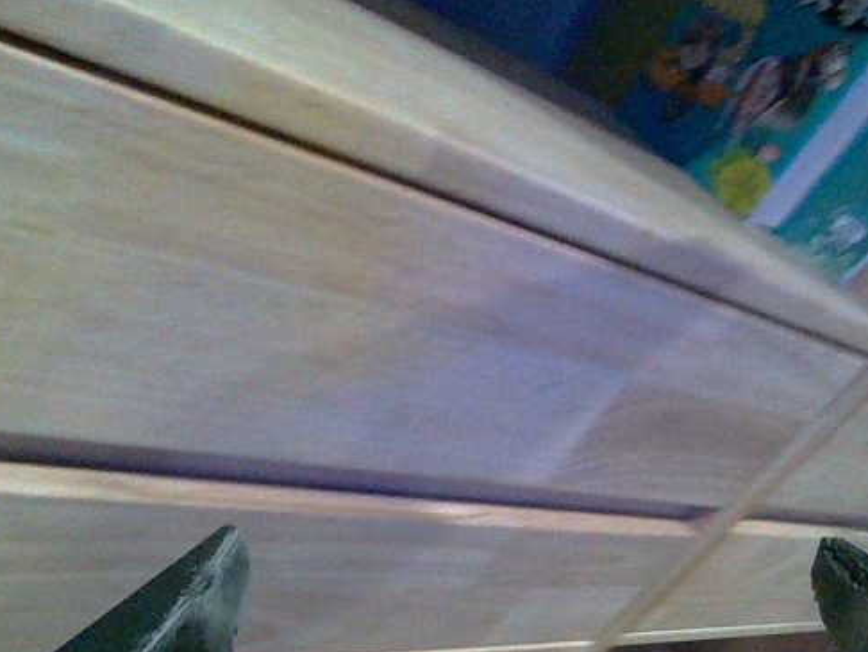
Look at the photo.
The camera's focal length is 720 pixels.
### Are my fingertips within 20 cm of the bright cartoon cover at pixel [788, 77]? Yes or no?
No.

